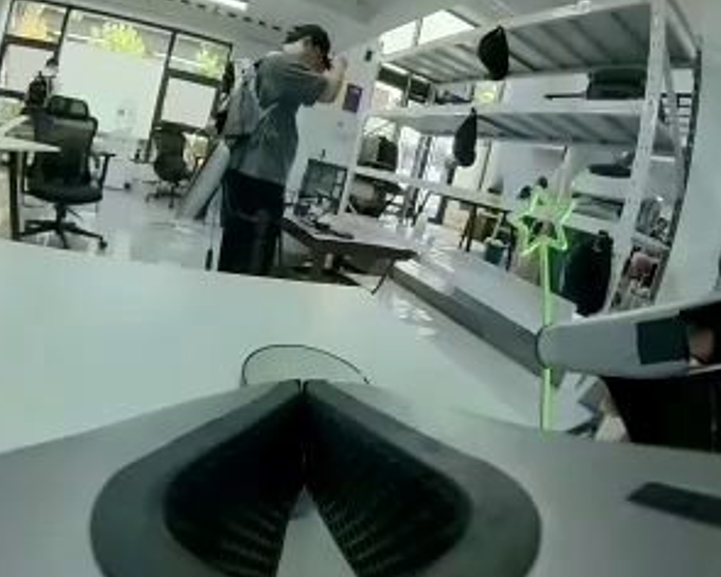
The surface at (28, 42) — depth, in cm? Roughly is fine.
312
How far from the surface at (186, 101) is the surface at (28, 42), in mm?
2559
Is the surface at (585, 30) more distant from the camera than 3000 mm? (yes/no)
No
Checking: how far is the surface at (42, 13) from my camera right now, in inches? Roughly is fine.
120
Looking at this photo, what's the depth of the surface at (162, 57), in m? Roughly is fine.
4.10
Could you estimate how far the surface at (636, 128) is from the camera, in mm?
1453
